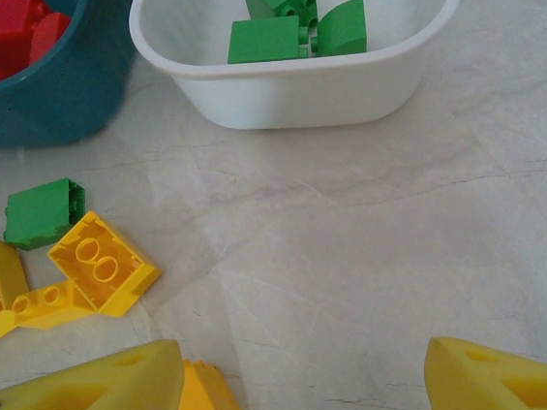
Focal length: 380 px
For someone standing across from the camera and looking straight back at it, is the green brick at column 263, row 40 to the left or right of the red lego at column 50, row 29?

Left.

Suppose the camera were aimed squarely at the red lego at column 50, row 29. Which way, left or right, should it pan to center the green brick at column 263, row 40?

Right.

